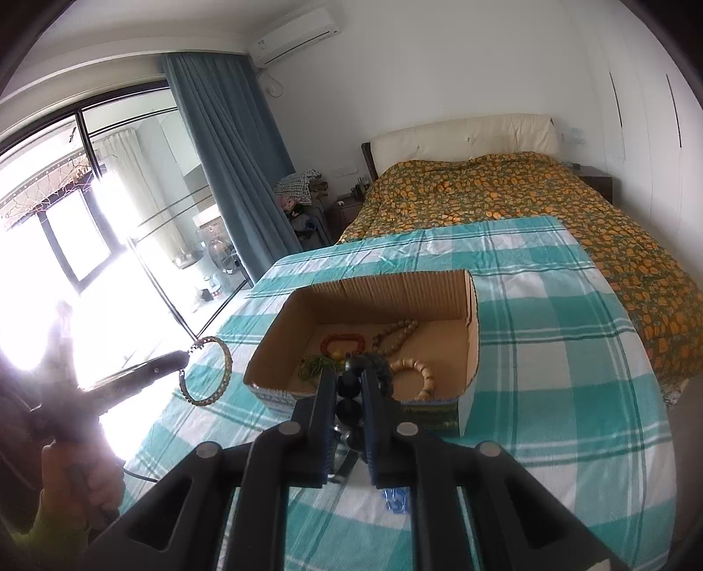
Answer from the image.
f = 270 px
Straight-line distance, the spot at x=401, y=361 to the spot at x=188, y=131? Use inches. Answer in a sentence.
The estimated distance from the spot at x=188, y=131 to the spot at x=401, y=361 is 79.8 in.

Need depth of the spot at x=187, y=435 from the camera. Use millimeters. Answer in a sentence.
The z-distance from the camera to the spot at x=187, y=435 is 382 mm.

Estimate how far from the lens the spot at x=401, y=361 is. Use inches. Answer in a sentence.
From the lens, the spot at x=401, y=361 is about 13.9 in away.

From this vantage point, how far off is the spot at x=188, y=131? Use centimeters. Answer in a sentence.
The camera sees the spot at x=188, y=131 at a depth of 136.8 cm.

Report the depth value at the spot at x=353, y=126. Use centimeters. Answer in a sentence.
In this image, the depth of the spot at x=353, y=126 is roughly 207.5 cm.

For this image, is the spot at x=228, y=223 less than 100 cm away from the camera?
no

